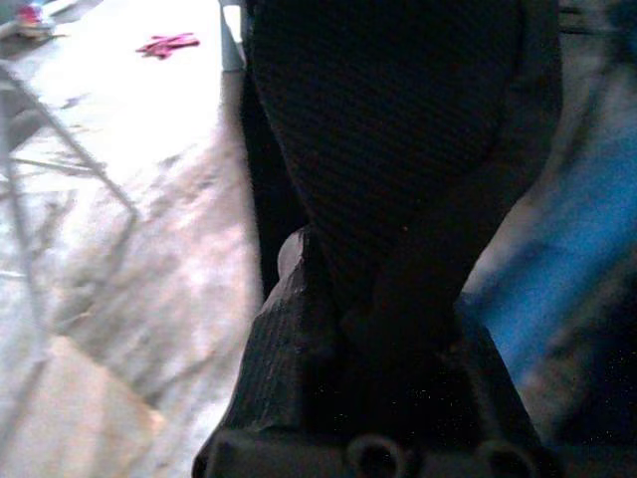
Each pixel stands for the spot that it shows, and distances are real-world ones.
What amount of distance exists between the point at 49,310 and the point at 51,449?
301 millimetres

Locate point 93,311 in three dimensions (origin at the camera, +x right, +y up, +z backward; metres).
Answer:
(-0.508, -0.174, -0.900)

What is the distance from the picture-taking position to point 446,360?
60 mm

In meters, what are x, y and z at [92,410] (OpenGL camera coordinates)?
(-0.440, -0.343, -0.776)

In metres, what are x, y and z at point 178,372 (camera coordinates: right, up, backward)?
(-0.286, -0.284, -0.818)

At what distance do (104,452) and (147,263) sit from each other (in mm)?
412

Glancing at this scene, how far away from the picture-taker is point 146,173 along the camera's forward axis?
46.26 inches

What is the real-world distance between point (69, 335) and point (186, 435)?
35.4cm

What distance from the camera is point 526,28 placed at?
6.5cm

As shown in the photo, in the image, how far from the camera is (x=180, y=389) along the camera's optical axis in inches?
31.39

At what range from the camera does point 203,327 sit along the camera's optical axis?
87.8 cm

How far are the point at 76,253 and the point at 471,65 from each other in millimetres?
1130

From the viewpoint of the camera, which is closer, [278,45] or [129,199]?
[278,45]

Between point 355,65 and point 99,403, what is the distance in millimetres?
917

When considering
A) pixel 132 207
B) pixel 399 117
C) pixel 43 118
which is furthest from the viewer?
pixel 132 207

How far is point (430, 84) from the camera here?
0.199ft

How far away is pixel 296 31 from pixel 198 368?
33.70 inches

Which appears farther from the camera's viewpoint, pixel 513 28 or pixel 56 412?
pixel 56 412

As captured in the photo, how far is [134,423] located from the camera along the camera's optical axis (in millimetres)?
761

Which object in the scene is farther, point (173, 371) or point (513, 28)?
point (173, 371)

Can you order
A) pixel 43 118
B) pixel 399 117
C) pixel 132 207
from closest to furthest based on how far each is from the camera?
pixel 399 117
pixel 43 118
pixel 132 207

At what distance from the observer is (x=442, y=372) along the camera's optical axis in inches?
2.39

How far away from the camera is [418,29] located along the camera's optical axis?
0.199 ft
